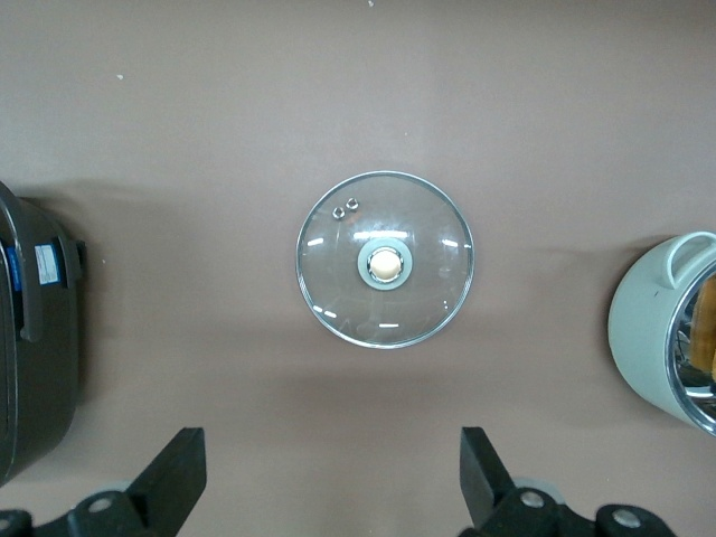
[request] alignment move for the lid @ <386, 257>?
[A] left 4.3cm; down 4.6cm
[B] right 4.3cm; down 4.6cm
[C] left 4.3cm; up 4.6cm
[D] right 4.3cm; up 4.6cm
[reply] [D] right 4.3cm; up 4.6cm
[request] What's the approach-axis offset to the lid @ <386, 257> from the fingertips?
[A] 22.1cm
[B] 78.3cm
[C] 41.6cm
[reply] [C] 41.6cm
